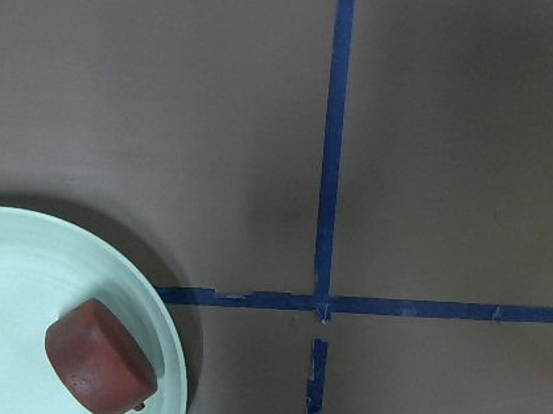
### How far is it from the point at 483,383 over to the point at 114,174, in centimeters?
25.4 centimeters

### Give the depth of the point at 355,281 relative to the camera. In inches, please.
14.2 inches

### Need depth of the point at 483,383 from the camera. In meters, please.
0.375 meters

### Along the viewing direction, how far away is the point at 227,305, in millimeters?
356 millimeters

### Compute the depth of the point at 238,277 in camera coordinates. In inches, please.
14.0 inches

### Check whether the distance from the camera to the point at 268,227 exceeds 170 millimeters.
yep

